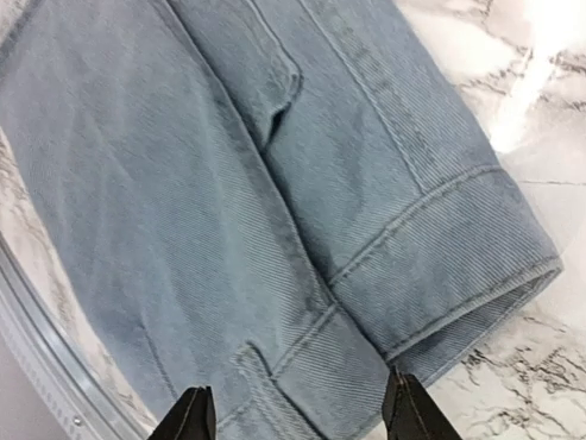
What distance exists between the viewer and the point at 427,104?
13.7cm

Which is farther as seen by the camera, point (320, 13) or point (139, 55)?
point (139, 55)

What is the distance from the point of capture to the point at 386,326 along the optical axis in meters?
0.15

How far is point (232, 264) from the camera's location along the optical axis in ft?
0.56

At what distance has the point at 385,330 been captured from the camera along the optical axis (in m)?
0.15

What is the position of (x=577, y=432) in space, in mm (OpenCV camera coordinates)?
(122, 92, 131)

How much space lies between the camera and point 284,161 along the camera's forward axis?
165 mm

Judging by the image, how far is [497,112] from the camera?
140mm

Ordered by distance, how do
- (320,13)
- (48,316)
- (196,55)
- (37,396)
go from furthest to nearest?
(37,396)
(48,316)
(196,55)
(320,13)

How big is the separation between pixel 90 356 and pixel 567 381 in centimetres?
30.9

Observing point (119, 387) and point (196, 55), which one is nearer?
point (196, 55)

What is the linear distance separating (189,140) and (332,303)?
0.313 feet

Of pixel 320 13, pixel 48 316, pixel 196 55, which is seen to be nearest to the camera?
pixel 320 13

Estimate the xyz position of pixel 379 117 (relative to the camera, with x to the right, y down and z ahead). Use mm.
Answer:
(32, -37, 144)

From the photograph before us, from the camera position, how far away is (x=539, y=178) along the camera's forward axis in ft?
0.44

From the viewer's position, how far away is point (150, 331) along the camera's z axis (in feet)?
0.67

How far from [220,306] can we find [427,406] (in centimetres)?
11.7

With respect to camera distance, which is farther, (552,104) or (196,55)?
(196,55)

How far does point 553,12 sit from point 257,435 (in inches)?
8.11

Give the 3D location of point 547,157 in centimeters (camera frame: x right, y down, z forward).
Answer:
(9.6, -2.2, 13.2)

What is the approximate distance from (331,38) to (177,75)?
0.07 m

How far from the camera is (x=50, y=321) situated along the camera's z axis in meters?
0.31

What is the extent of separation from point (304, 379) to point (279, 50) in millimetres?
131
